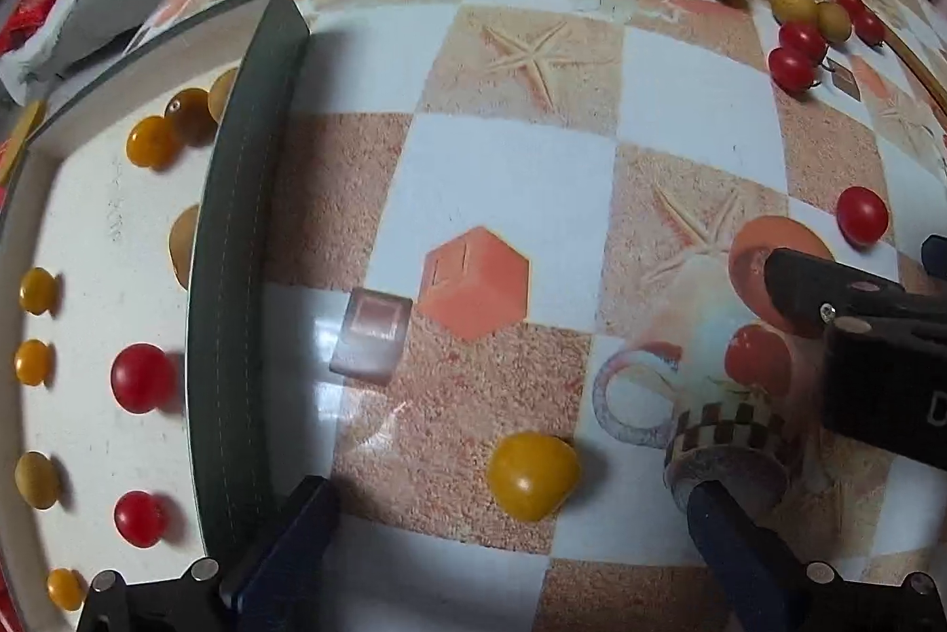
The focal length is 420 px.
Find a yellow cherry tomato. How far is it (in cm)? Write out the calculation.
Pixel: (533, 476)
Edge pixels: (504, 513), (555, 436)
Size in pixels = √((555 - 504)² + (513 - 436)²) = 92 px
True size ≈ 2.2 cm
Distance from the camera = focal length × true size / size in pixels = 420 × 2.2 / 92 = 10.0 cm
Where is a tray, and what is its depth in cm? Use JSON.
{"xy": [229, 277], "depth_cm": 9.5}
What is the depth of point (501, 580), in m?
0.109
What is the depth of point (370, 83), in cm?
12.1
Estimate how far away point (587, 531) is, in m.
0.110
